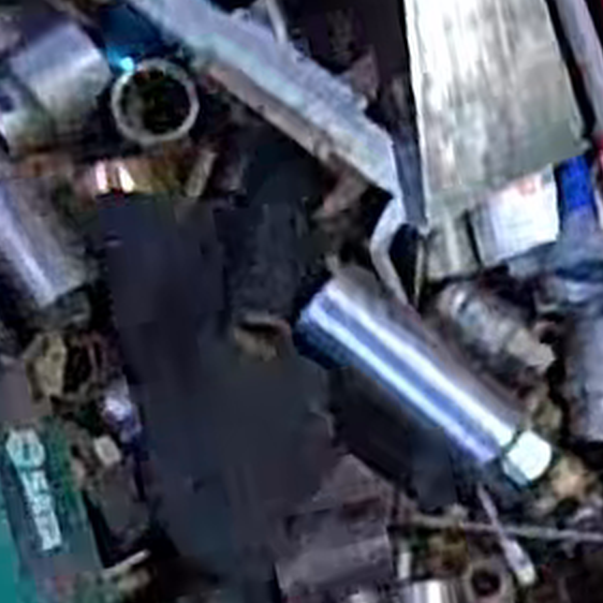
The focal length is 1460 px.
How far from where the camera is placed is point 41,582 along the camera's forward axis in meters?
0.422

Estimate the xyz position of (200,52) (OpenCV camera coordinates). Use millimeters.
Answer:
(-33, -82, 486)

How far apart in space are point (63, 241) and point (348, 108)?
10.8 centimetres

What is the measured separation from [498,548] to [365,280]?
0.099 metres

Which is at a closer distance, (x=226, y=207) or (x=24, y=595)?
(x=24, y=595)

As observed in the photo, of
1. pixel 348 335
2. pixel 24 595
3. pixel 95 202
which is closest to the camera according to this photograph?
pixel 24 595

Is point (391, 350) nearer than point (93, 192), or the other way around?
point (391, 350)

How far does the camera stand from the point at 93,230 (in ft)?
1.671

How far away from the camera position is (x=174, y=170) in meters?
0.517

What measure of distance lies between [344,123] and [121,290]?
0.096m

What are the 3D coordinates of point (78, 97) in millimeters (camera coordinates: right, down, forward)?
(-77, -71, 515)

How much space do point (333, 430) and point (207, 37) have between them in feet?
0.449

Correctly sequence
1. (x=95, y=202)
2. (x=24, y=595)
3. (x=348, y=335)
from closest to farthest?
(x=24, y=595) < (x=348, y=335) < (x=95, y=202)

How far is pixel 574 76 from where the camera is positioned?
490 millimetres

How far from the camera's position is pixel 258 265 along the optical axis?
494 mm

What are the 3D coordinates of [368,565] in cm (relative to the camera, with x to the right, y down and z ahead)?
(2.2, 8.5, 47.4)

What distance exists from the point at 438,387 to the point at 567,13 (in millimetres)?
135

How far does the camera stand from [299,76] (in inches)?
19.14

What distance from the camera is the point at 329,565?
47.2 cm

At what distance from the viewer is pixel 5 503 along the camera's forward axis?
0.435 m

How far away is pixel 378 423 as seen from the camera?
491 millimetres

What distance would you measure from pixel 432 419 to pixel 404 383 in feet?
0.047

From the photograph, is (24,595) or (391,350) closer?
(24,595)
